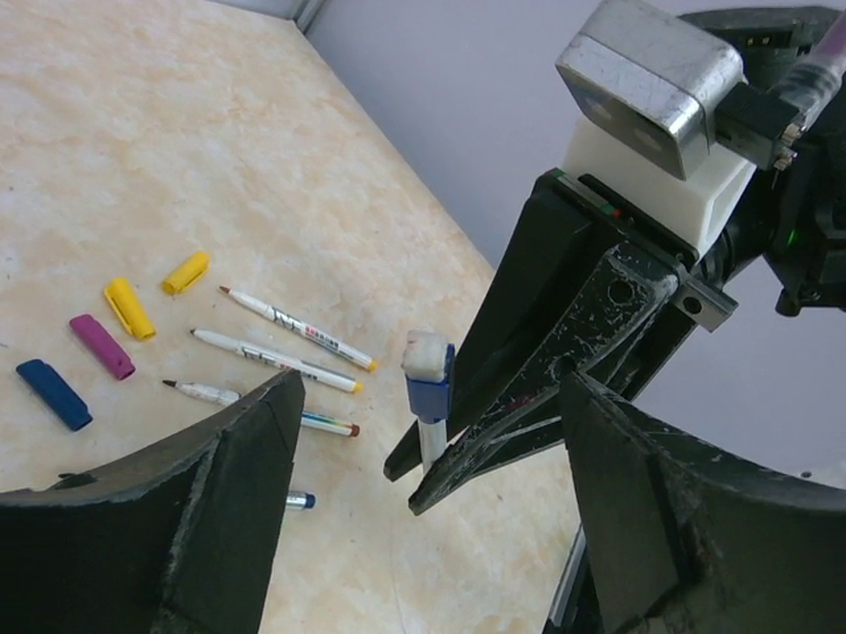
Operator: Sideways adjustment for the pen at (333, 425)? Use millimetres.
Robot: Something like 69 mm to the left.
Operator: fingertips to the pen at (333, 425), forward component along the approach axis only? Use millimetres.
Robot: 93 mm ahead.
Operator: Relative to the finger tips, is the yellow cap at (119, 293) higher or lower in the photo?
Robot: In the photo, the yellow cap at (119, 293) appears higher than the finger tips.
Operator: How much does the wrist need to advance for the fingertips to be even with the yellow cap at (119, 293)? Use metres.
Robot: About 0.13 m, forward only.
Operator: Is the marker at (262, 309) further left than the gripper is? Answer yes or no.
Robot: Yes.
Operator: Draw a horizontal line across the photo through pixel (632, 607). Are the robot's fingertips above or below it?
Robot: The robot's fingertips appear above pixel (632, 607) in the photo.
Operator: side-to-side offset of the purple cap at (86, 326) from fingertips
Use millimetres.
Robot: Just about 194 mm to the left.
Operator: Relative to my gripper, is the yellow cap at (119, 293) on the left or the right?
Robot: For the yellow cap at (119, 293), it's left.
